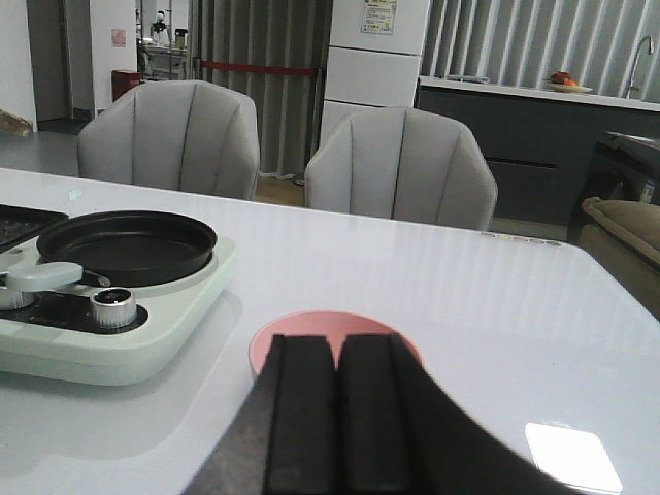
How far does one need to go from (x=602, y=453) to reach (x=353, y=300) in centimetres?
28.8

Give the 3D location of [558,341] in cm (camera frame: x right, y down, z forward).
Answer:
(25.2, 11.6, 55.8)

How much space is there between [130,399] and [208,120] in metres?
1.082

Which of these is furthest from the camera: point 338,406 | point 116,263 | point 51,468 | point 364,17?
point 364,17

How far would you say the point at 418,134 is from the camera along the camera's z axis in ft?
4.381

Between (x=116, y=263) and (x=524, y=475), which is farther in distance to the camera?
(x=116, y=263)

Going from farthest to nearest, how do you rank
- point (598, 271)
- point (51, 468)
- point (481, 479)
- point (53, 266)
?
1. point (598, 271)
2. point (53, 266)
3. point (51, 468)
4. point (481, 479)

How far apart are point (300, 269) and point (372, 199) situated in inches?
27.88

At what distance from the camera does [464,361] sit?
50.1 cm

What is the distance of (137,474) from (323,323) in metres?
0.176

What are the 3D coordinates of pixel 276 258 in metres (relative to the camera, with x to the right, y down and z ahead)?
(-0.069, 0.031, 0.695)

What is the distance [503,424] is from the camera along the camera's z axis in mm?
418

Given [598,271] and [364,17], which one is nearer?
[598,271]

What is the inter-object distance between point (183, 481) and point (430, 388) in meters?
0.301

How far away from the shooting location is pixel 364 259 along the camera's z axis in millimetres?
725

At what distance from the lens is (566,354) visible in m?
0.536

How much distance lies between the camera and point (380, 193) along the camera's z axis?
4.423 ft

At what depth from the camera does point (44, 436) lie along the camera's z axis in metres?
0.357

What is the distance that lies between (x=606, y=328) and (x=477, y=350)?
187 millimetres

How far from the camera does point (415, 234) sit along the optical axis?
85.1 cm

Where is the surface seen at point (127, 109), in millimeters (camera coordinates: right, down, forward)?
(-533, -335, 1362)

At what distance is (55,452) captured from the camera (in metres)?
0.345

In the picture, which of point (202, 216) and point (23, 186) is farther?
point (23, 186)
